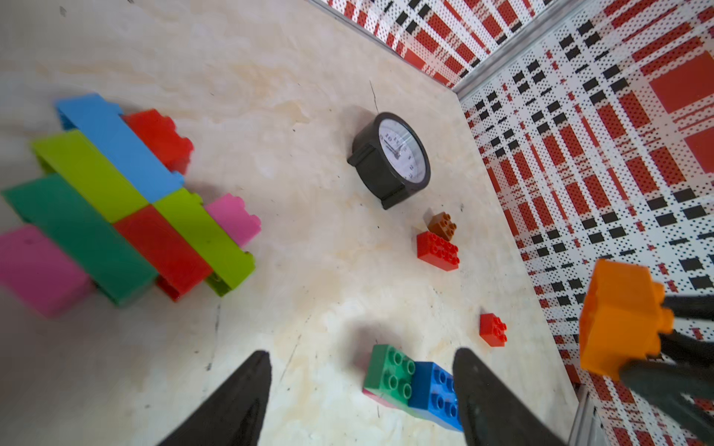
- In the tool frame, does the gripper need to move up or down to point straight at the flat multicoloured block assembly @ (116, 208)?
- For pointing at the flat multicoloured block assembly @ (116, 208), the required vertical shift in the gripper's own frame is up.
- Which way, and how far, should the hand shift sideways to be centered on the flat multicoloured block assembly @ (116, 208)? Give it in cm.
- 12.6 cm left to line up with the flat multicoloured block assembly @ (116, 208).
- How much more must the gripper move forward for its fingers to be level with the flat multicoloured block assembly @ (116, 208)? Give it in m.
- Still 0.056 m.
